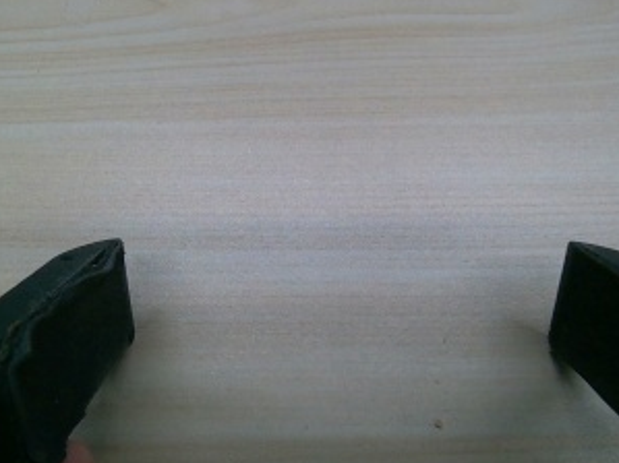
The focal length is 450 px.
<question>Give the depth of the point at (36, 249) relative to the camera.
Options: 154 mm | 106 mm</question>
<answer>106 mm</answer>
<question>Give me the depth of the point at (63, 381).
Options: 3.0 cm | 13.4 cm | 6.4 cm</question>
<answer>6.4 cm</answer>
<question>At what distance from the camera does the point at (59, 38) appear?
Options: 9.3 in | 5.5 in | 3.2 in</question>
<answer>5.5 in</answer>
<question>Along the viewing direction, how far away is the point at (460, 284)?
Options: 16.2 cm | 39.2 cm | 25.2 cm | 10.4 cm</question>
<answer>10.4 cm</answer>
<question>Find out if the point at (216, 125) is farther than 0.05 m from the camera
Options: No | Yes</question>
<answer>Yes</answer>
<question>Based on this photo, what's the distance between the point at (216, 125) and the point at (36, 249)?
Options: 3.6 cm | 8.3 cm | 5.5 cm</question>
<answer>5.5 cm</answer>
